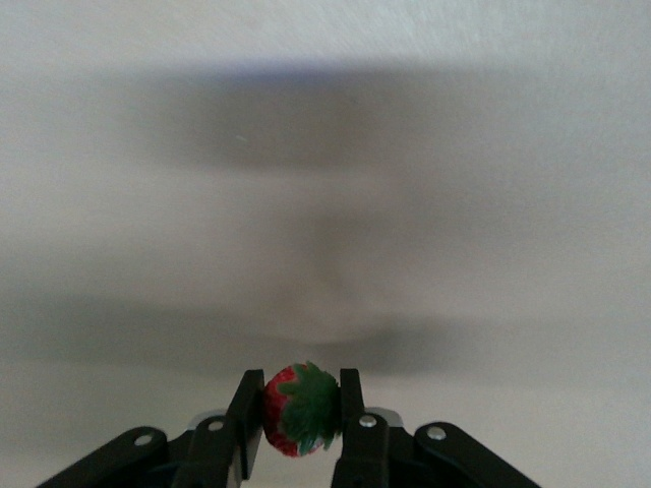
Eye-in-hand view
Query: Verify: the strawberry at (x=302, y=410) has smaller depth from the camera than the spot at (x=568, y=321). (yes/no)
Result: Yes.
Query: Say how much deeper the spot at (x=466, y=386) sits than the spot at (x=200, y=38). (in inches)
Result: 2.0 inches.
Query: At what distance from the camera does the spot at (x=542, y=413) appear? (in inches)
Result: 6.8 inches.
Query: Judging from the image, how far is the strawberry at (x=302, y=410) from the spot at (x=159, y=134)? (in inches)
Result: 4.1 inches.
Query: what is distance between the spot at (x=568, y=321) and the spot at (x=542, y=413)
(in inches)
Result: 1.9 inches.
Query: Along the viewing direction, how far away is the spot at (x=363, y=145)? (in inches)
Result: 5.1 inches.
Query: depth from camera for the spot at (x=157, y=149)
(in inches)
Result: 5.3 inches.
